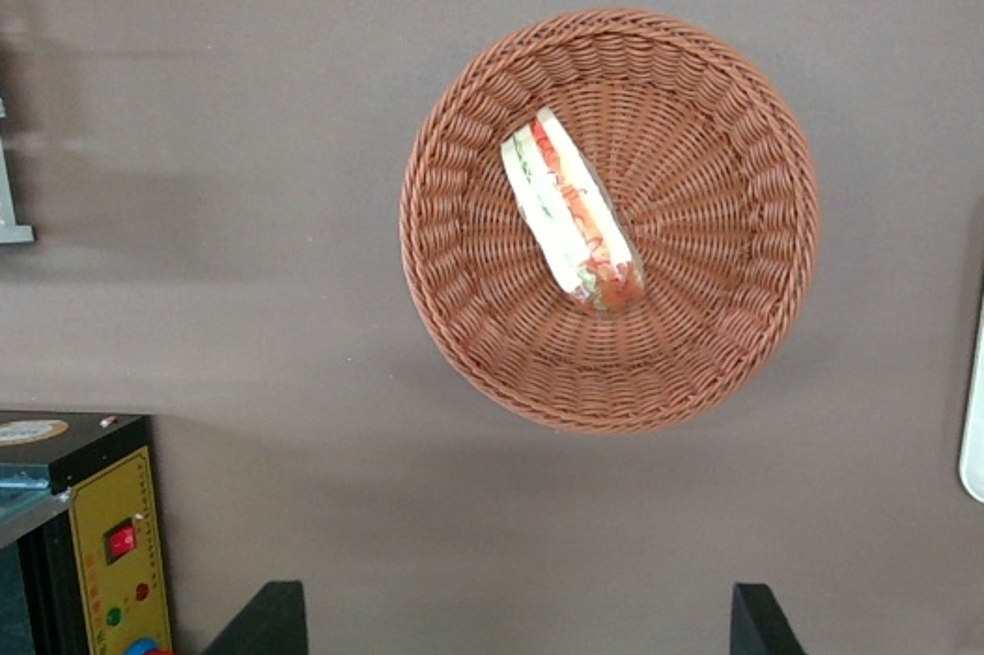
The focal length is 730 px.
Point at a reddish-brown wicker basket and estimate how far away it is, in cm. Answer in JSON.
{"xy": [695, 146], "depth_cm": 53.2}
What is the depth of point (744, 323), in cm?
53.8
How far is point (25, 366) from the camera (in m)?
0.597
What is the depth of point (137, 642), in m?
0.599
